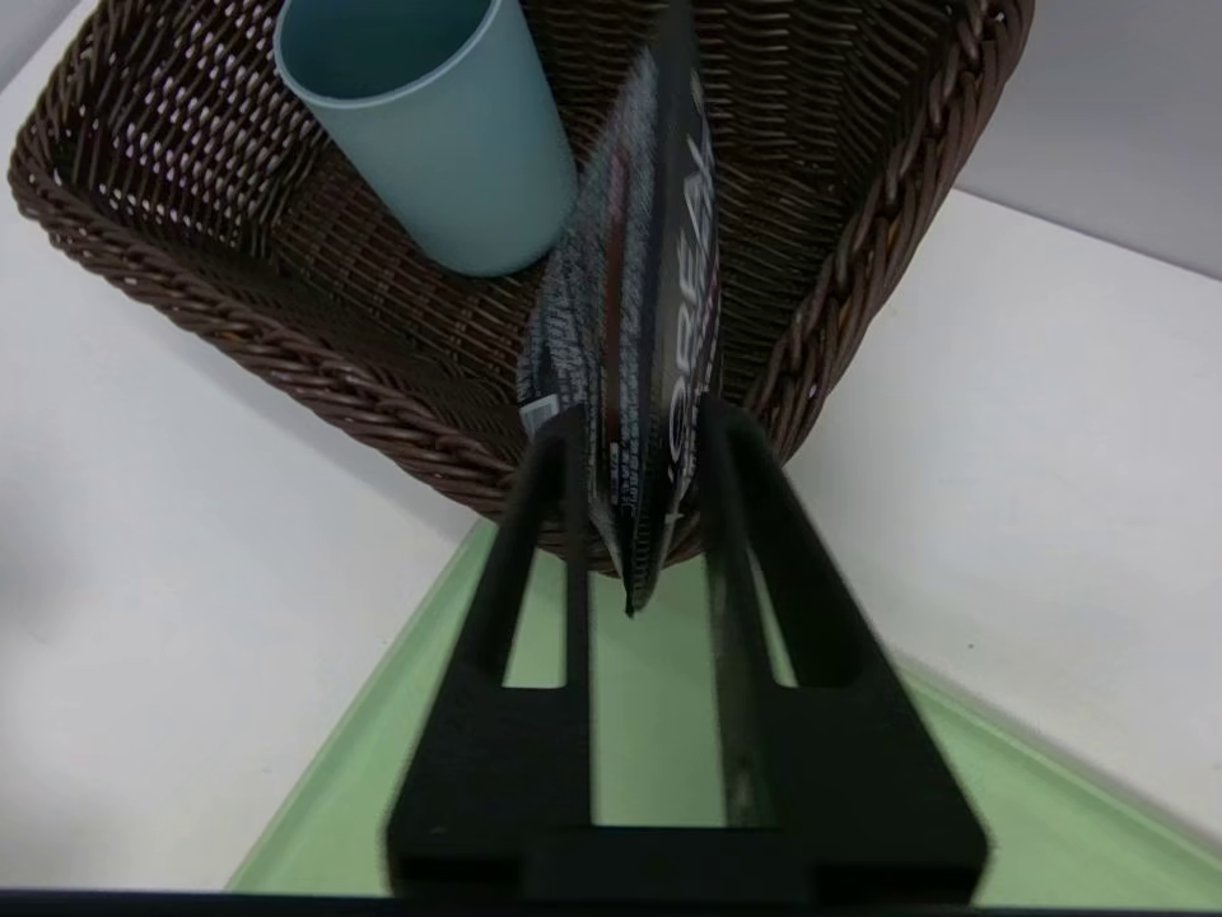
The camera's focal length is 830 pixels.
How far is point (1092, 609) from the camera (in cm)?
24.7
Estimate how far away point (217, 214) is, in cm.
34.7
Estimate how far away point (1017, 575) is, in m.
0.26
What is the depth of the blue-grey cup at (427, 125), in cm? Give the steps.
Physical span ≈ 6.7 cm
Endpoints: (346, 155), (546, 83)
Apparent span = sqrt((546 - 346)^2 + (155 - 83)^2) = 213 px
Distance from the camera = focal length * physical span / apparent span = 830 * 6.7 / 213 = 26.1 cm
